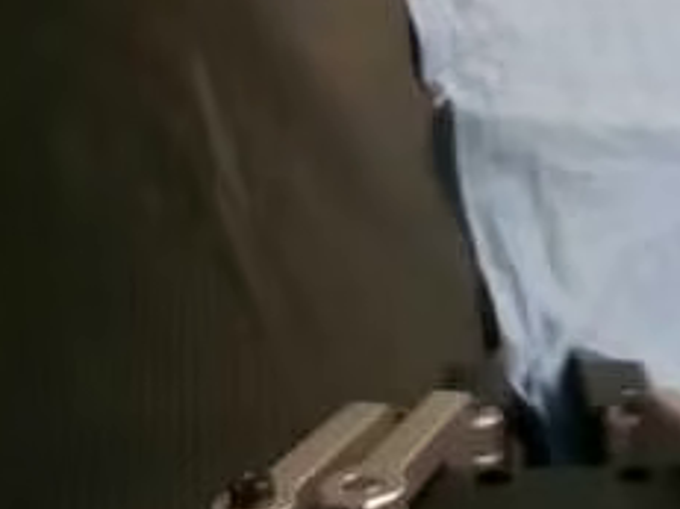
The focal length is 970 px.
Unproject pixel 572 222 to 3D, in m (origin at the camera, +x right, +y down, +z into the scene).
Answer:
(0.063, -0.009, 0.256)

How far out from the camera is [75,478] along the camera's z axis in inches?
8.01

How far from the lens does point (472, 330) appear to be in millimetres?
251

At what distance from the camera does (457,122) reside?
0.914ft

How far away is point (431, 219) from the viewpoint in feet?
0.844

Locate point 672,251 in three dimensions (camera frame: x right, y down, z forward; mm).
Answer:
(90, 0, 254)

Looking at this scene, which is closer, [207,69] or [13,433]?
[13,433]

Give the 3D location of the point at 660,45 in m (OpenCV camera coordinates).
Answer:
(0.111, -0.072, 0.317)

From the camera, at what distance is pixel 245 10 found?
0.314m

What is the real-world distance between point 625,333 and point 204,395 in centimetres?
11.0

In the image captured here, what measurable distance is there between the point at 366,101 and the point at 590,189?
72mm

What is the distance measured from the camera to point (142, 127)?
10.73 inches

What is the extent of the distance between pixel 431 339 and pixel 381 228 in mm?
31

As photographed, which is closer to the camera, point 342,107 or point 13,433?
point 13,433

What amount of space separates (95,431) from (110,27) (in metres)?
0.140

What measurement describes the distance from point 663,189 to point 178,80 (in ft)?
0.471

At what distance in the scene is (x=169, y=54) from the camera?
0.296m

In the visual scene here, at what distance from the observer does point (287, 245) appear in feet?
0.813

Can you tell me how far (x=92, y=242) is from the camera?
9.64 inches

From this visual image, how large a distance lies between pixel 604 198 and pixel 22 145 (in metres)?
0.155
